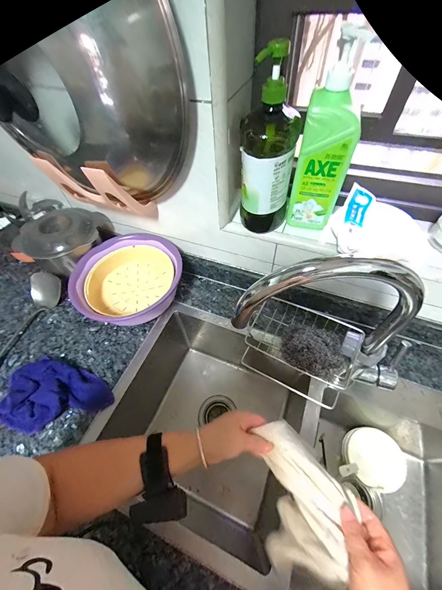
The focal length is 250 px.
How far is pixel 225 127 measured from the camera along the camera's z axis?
1.299 feet

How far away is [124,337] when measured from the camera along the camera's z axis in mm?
605

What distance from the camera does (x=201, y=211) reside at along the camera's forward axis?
2.016 ft

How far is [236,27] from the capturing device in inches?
12.65

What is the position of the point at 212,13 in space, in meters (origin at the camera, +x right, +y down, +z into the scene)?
(-0.010, -0.336, 0.293)

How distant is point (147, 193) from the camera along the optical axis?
519mm

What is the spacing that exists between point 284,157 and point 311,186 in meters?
0.079

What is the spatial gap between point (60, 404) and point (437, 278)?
772 millimetres

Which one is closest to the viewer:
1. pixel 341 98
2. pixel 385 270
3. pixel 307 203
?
pixel 385 270

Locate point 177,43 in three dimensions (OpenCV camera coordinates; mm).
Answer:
(-56, -324, 316)

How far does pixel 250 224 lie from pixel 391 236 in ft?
0.911

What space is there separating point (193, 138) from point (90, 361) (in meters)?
0.517

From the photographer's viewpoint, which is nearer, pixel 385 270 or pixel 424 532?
pixel 385 270

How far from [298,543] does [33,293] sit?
0.755 metres

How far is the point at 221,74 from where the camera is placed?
13.31 inches

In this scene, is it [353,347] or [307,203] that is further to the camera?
[307,203]

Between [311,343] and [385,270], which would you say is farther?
[311,343]

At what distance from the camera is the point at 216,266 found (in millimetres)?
643

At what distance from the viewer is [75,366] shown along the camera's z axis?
0.571 metres

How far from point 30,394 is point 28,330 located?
0.653ft

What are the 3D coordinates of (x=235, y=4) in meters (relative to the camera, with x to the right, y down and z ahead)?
(0.019, -0.365, 0.308)

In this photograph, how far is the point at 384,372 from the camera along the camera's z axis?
0.462 metres

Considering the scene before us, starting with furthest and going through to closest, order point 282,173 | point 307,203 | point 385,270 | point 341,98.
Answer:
1. point 307,203
2. point 282,173
3. point 341,98
4. point 385,270
